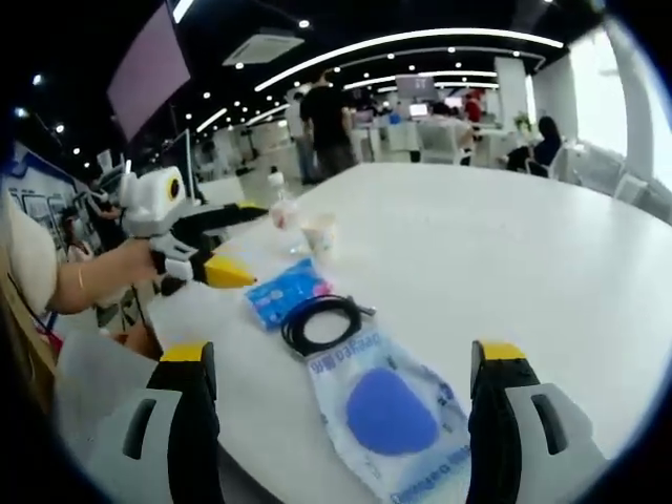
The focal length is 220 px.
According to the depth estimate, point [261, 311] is 32.0 centimeters from the camera.
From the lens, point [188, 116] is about 356.2 centimeters away.
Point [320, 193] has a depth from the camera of 82.9 centimeters.
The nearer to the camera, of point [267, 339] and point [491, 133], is point [267, 339].
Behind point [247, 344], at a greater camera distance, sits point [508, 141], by 170.0 centimeters.
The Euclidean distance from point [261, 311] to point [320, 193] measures 59.5 centimeters.
